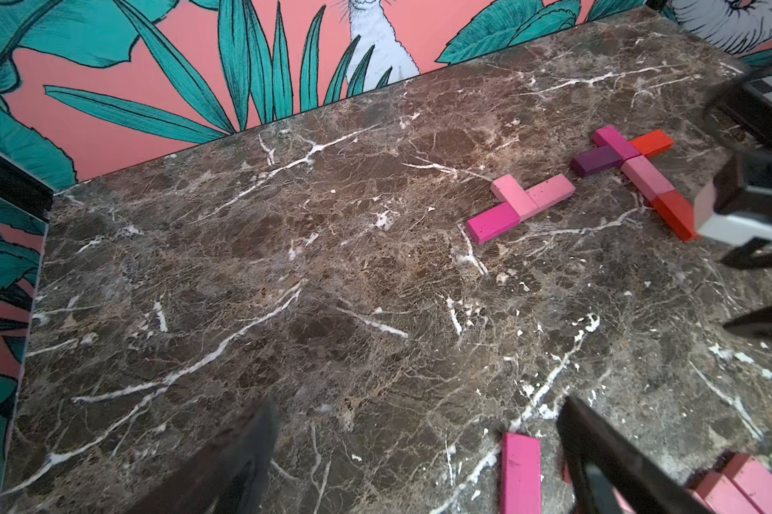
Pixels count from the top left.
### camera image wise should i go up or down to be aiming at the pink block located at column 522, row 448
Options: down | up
down

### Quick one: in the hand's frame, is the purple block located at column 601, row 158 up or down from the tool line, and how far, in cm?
0.3 cm up

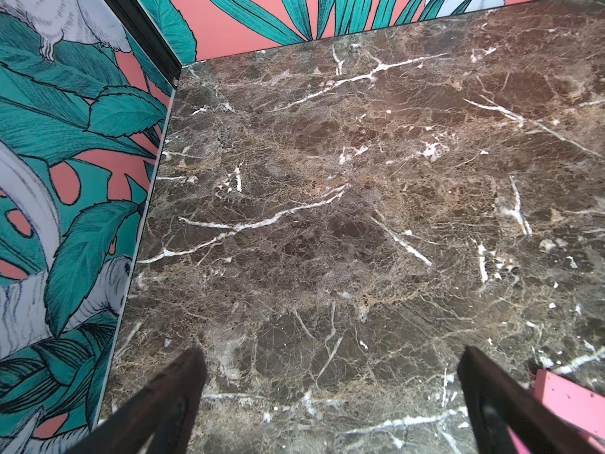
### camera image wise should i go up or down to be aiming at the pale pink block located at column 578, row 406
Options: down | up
down

